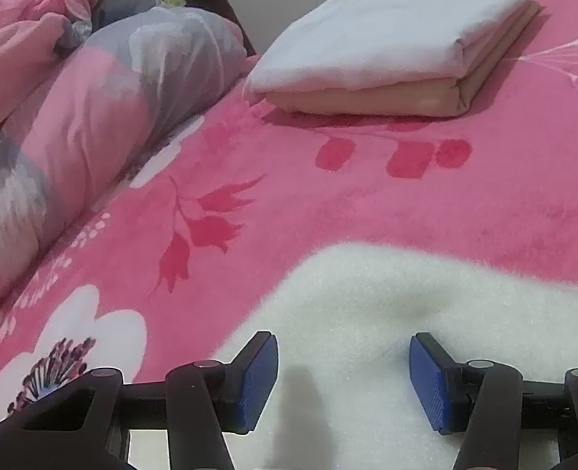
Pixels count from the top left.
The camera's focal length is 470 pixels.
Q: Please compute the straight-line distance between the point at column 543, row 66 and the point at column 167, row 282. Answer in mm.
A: 357 millimeters
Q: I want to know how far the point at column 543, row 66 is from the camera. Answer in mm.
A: 330 millimeters
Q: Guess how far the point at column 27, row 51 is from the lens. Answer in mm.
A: 541 millimeters
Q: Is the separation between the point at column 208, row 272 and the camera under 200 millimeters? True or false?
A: False
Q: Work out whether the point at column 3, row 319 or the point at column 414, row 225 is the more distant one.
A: The point at column 3, row 319
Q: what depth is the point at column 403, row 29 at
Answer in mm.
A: 352 millimeters
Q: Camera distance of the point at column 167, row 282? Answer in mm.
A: 370 millimeters
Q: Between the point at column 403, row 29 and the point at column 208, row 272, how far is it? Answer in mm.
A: 249 millimeters
